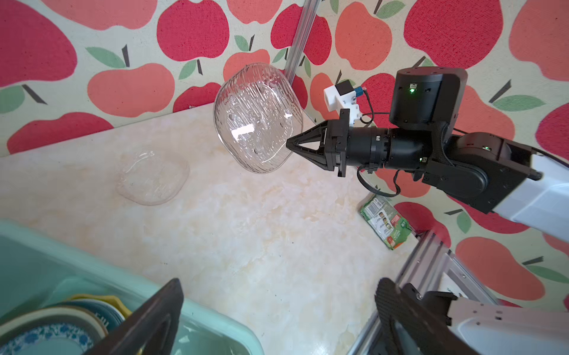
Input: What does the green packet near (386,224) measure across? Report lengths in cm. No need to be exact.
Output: 15 centimetres
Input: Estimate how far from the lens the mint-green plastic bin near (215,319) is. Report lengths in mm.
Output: Around 218 millimetres.
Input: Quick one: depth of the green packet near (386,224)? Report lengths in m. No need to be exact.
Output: The depth is 0.58 metres.
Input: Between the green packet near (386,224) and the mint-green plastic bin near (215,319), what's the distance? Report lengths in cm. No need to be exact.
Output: About 53 centimetres, straight-line.
